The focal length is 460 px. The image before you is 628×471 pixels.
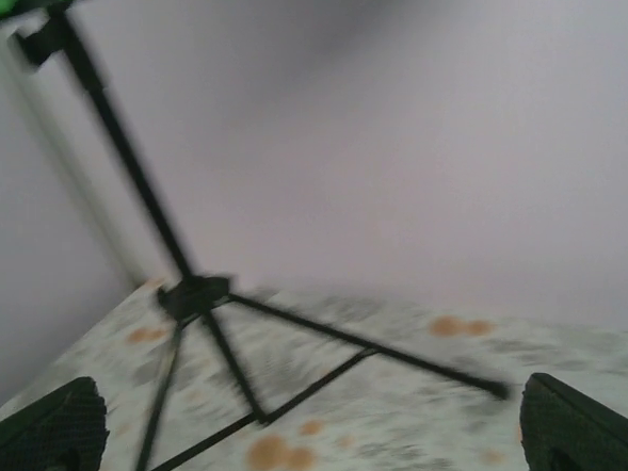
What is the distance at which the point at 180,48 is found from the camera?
22.51 inches

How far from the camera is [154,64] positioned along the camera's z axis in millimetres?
607

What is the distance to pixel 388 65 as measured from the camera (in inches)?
18.17

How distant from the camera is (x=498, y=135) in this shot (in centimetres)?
45.0

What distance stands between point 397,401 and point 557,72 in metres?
0.361

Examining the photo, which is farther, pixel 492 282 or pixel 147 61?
pixel 147 61

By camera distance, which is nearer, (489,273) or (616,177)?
(616,177)

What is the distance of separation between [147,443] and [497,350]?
0.384 metres

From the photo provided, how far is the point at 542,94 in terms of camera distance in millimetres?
412

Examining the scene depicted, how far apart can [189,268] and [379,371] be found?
274 mm

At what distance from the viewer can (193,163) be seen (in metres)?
0.682

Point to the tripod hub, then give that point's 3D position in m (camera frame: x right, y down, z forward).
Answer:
(193, 295), at (-0.105, 0.053, 0.397)

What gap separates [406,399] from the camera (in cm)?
50.4

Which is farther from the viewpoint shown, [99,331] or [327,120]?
[99,331]

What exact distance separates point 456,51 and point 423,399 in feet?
1.168

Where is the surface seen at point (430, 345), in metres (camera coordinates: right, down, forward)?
(0.142, 0.136, 0.562)

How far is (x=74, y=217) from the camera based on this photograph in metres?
0.838

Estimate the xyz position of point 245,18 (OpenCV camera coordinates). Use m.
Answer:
(-0.076, -0.240, 0.506)
